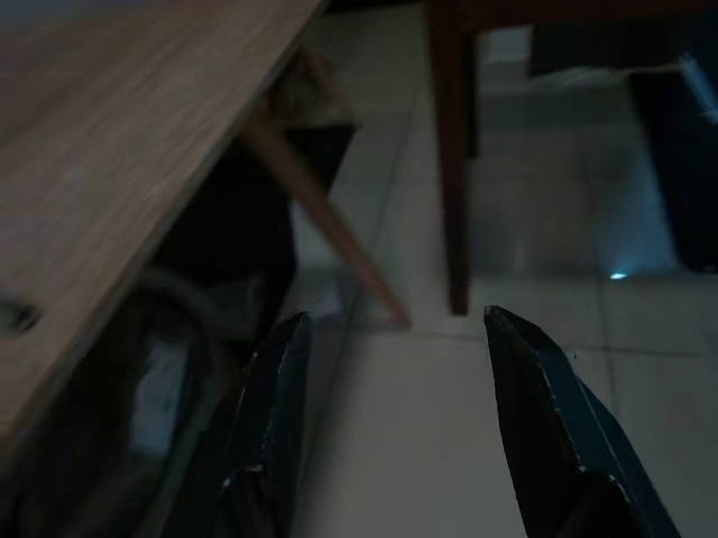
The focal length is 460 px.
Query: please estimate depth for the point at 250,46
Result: 18 inches.
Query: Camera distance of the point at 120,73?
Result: 19 inches.
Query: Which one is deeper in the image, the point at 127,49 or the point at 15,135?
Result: The point at 127,49.
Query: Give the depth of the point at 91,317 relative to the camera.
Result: 9 inches.
